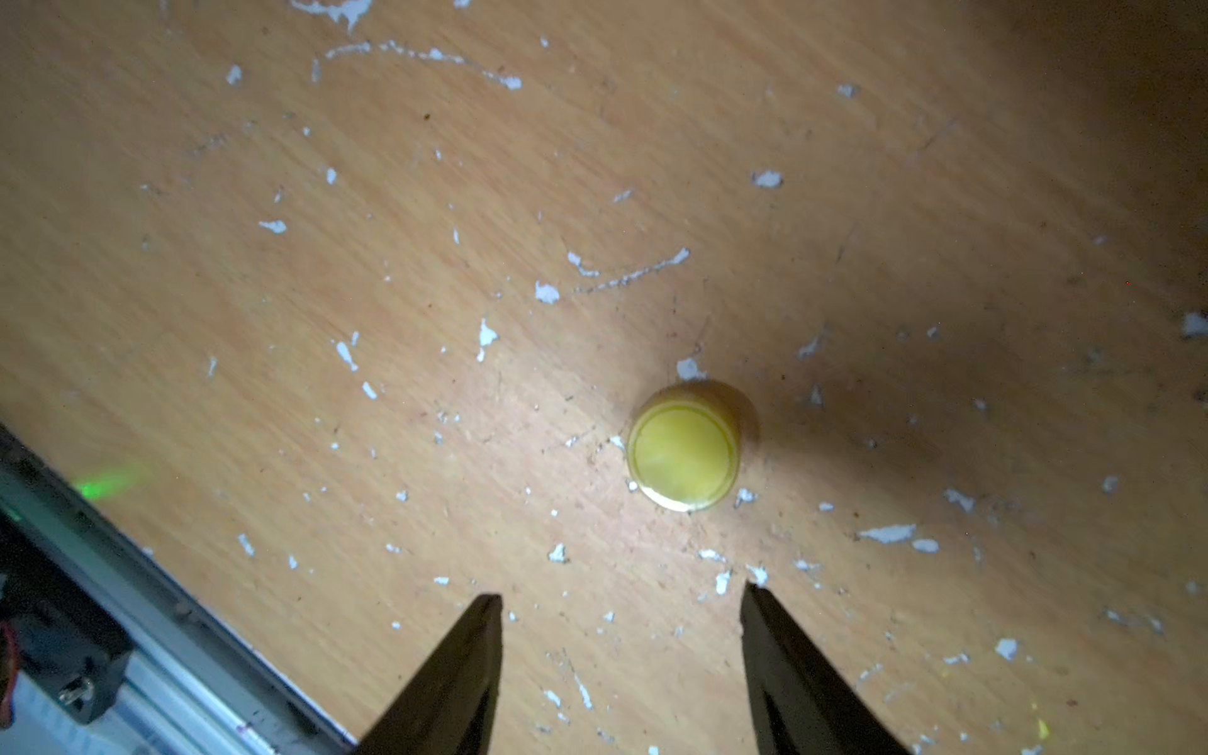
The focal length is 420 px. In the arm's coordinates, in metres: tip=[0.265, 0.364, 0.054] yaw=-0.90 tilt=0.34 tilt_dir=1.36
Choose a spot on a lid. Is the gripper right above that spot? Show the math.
Lid: pixel (684, 452)
Going straight down, the gripper lands at: (645, 508)
Offset right in the picture ≈ 0.012 m
Offset up in the picture ≈ 0.023 m
Picture right, in the arm's axes = (cos(yaw), sin(yaw)) = (cos(-0.90), sin(-0.90)) = (0.622, -0.783)
Picture up, in the arm's axes = (-sin(yaw), cos(yaw)) = (0.783, 0.622)
Move = offset right × picture right + offset up × picture up = 0.012 × (0.622, -0.783) + 0.023 × (0.783, 0.622) = (0.025, 0.005) m
New position = tip + move = (0.265, 0.364) + (0.025, 0.005) = (0.290, 0.369) m
Distance to move = √(0.025² + 0.005²) = 0.025 m
Lined up (within 0.02 m)? 0.025 ≥ 0.02, so no
